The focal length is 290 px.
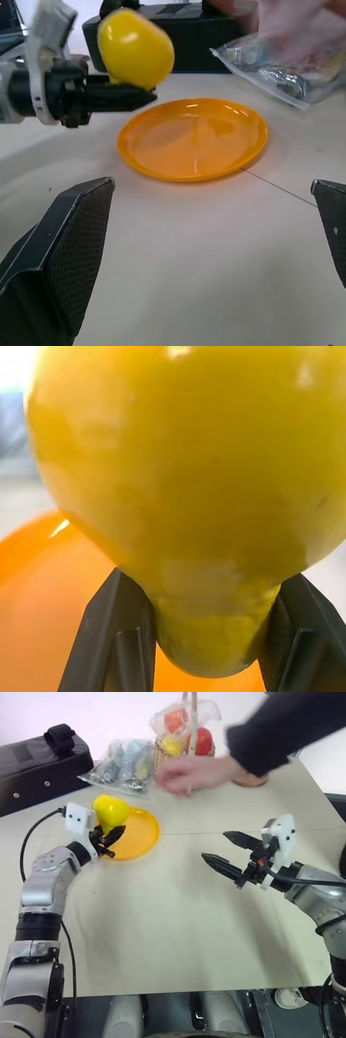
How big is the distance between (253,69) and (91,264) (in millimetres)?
495

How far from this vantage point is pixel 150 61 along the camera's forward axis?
28.7cm

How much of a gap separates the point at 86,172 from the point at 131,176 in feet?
0.21

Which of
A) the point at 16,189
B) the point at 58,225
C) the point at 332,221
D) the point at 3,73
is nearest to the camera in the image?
the point at 58,225

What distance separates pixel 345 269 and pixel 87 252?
0.243ft

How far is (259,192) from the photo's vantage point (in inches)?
11.65

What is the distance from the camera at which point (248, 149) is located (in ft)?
1.15

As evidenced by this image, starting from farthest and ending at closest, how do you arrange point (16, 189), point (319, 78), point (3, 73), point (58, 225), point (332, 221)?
1. point (319, 78)
2. point (16, 189)
3. point (3, 73)
4. point (332, 221)
5. point (58, 225)

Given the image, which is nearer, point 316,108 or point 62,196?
point 62,196

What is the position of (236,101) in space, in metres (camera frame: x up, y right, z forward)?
(0.118, 0.103, 0.467)

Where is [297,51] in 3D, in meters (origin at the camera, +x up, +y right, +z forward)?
(0.209, 0.214, 0.486)

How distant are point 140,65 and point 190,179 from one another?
130mm

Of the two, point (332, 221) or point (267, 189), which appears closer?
point (332, 221)

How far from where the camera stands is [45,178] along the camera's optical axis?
0.36m

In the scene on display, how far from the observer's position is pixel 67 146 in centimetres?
42.1

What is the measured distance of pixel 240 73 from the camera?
1.633 feet

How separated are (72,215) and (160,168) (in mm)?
272

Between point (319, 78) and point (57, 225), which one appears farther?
point (319, 78)

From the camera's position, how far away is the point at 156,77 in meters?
0.30

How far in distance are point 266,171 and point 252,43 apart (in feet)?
1.00

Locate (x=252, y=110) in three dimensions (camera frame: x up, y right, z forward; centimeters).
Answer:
(8.8, 11.2, 40.1)

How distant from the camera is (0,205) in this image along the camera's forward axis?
32.5 cm

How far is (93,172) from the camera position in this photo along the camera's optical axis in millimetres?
364
